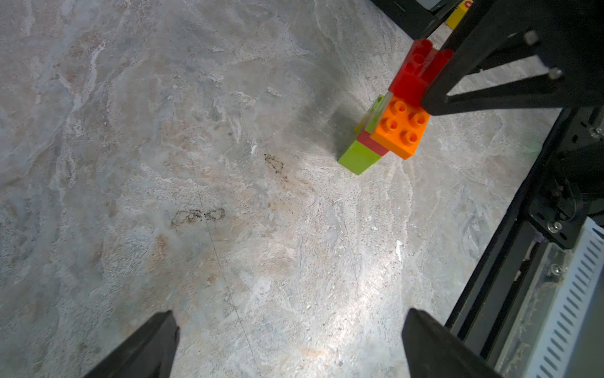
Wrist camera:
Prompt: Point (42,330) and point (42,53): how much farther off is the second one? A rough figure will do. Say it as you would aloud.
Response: Six centimetres.

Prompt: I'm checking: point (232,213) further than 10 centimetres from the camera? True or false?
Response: True.

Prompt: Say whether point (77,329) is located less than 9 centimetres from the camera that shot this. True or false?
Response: False.

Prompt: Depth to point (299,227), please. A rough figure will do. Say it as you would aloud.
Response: Twenty-seven centimetres.

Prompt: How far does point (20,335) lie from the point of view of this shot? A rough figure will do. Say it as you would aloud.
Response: Twenty centimetres.

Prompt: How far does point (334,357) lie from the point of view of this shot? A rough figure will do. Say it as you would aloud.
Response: Twenty-five centimetres.

